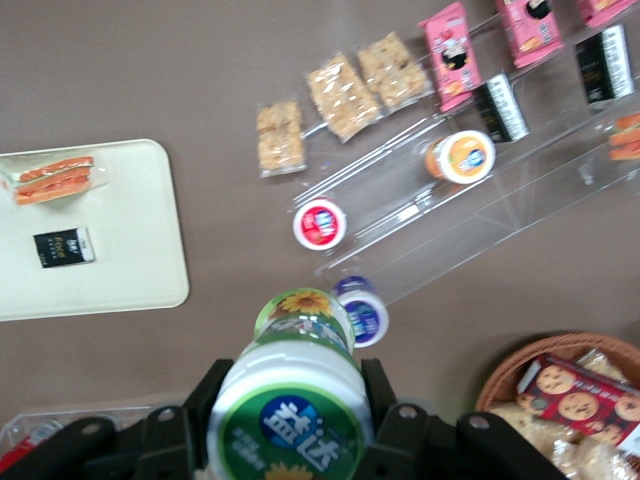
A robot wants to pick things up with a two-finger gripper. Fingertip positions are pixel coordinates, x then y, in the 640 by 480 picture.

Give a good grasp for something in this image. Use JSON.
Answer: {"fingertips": [[478, 79], [512, 144]]}

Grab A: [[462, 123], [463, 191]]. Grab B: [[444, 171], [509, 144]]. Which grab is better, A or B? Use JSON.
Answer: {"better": "A", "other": "finger_hits_object"}

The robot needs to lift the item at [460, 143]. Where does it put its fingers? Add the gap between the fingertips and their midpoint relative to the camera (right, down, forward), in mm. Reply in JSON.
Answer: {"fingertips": [[457, 124], [460, 191]], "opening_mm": 75, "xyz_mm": [153, -94, 436]}

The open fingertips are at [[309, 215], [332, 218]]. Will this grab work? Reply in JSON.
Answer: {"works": false, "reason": "too_narrow"}

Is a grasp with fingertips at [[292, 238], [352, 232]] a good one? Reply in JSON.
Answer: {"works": true}

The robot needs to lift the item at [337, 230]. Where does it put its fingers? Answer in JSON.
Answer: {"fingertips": [[290, 210], [352, 232]]}

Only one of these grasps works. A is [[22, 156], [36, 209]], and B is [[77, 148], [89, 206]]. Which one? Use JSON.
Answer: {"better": "A", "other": "misses"}

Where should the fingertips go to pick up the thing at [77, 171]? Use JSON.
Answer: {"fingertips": [[26, 153], [40, 212]]}

